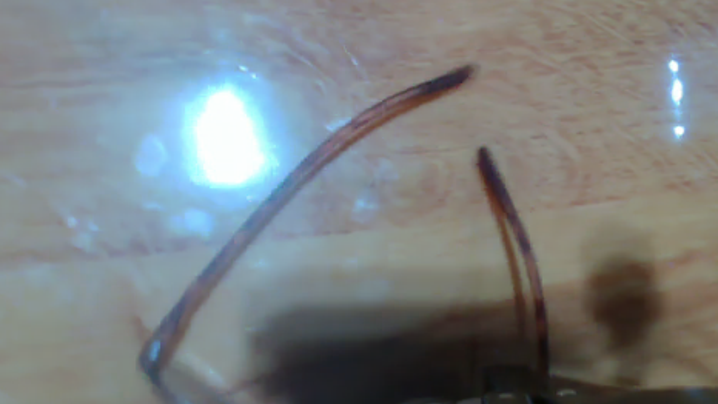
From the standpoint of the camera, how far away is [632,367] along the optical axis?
0.774ft

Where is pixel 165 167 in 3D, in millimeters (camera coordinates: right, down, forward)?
(-59, -11, 217)

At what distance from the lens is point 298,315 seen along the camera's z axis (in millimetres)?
221

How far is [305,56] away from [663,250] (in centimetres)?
13.9

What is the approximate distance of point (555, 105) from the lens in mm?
235

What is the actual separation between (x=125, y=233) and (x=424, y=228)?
93 millimetres

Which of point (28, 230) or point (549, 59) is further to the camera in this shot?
point (549, 59)

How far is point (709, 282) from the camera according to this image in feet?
0.791

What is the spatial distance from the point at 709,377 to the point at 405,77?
149mm

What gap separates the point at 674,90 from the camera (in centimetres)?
24.2

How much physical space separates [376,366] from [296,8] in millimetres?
117

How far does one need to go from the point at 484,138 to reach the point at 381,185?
39 millimetres

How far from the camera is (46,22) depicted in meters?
0.214

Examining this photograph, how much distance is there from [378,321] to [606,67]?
117 mm

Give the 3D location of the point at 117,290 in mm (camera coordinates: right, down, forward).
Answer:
(-73, 27, 214)

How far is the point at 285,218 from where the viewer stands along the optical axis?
22.1cm

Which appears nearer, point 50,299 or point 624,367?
point 50,299

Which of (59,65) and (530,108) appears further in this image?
(530,108)

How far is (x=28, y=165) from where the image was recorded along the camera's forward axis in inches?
8.33

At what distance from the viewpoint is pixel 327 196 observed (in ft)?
0.733

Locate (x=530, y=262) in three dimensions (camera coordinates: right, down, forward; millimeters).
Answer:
(58, 21, 232)
